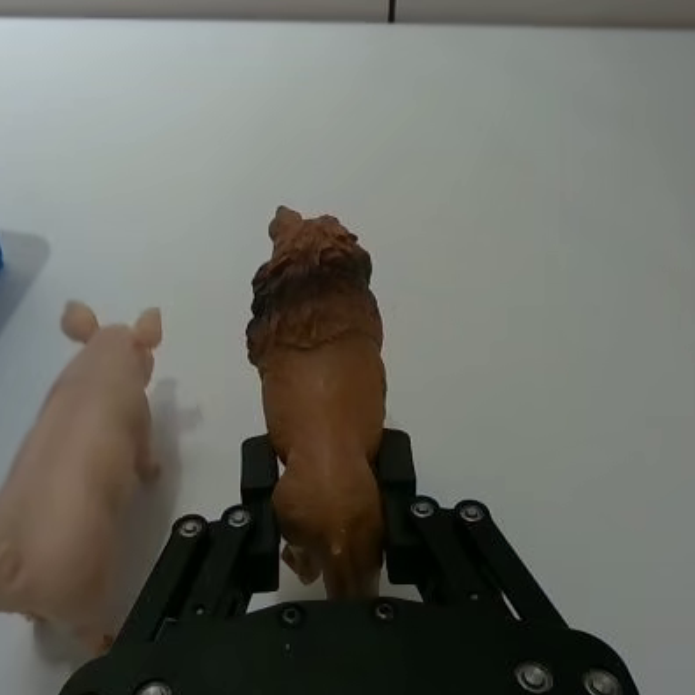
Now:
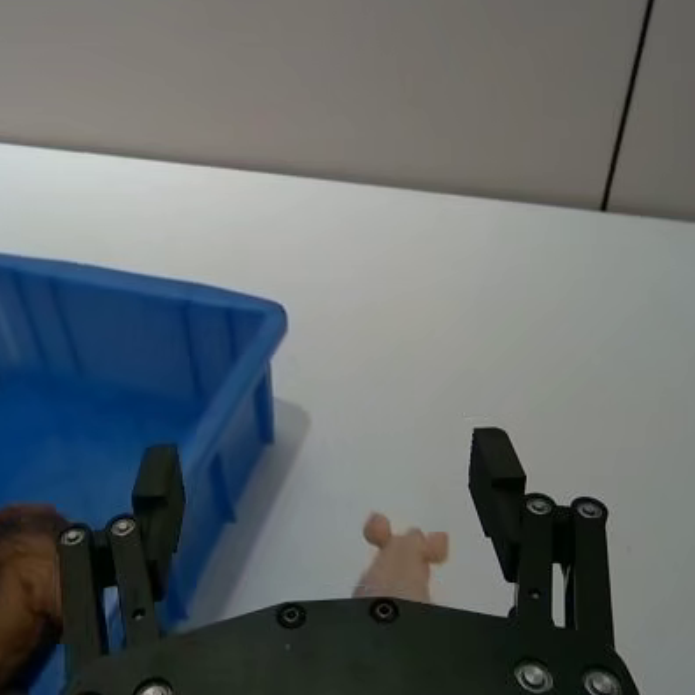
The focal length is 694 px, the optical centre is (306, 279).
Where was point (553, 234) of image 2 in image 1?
[336, 46]
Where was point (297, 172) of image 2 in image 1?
[54, 13]
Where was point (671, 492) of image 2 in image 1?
[449, 267]
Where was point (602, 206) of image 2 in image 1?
[389, 17]
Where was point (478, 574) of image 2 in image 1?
[235, 375]
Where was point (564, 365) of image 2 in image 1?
[342, 165]
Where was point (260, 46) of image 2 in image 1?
out of view
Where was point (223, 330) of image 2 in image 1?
out of view
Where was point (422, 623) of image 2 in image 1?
on the gripper
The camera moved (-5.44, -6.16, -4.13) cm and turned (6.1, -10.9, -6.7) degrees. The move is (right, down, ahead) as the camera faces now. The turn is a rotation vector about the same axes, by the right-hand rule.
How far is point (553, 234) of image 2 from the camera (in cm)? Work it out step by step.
Same point in image 1: (336, 46)
Lens distortion: small
With the camera's turn undone = (336, 46) rotated by (-6.1, 10.9, 6.7) degrees = (491, 133)
Shift in y = 133 - 234 = -101 px
Pixels from centre = 133 - 279 = -146 px
Depth = (focal length * move down - pixels from centre * move ahead) / shift = (694 * (-6.16) - (-146) * (-4.13)) / (-101) = (-4275.04 - 602.98) / (-101) = -4878.02 / (-101) = 48.3 cm
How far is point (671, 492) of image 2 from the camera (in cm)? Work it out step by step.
Same point in image 1: (449, 267)
Lens distortion: small
With the camera's turn undone = (449, 267) rotated by (-6.1, 10.9, 6.7) degrees = (591, 369)
Shift in y = 369 - 492 = -123 px
Pixels from centre = 369 - 279 = 90 px
Depth = (focal length * move down - pixels from centre * move ahead) / shift = (694 * (-6.16) - 90 * (-4.13)) / (-123) = (-4275.04 - (-371.7)) / (-123) = -3903.34 / (-123) = 31.7 cm
